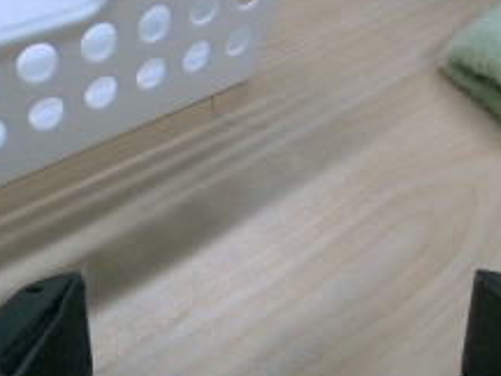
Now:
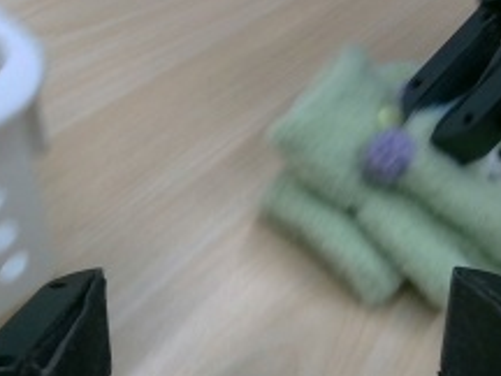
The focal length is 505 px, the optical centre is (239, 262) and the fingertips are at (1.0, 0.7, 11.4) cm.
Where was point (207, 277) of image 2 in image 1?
[390, 111]
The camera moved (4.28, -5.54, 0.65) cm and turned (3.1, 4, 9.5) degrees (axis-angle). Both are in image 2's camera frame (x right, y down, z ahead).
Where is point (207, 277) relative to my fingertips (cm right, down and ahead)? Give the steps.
Match in image 1: (390, 111)
Lens distortion: small
Corrected for the turn = (390, 111) rotated by (-3.1, -4, -9.5) degrees = (327, 123)
Disparity in y = 123 - 277 = -154 px
Pixels from centre = 123 - 262 = -139 px
Depth = (focal length * move down - pixels from centre * move ahead) / disparity = (505 * (-5.54) - (-139) * 0.65) / (-154) = (-2797.7 - (-90.35)) / (-154) = -2707.35 / (-154) = 17.6 cm
Right of the camera = (x - centre x) * depth / focal length = (207 - 239) * 17.6 / 505 = -1.1 cm
Down from the camera = (y - centre y) * depth / focal length = (277 - 262) * 17.6 / 505 = 0.5 cm
Offset = (right, down, depth) - fingertips = (-1.1, 0.5, 17.6) - (1.0, 0.7, 11.4) = (-2.1, -0.2, 6.2) cm
Between the fingers? no
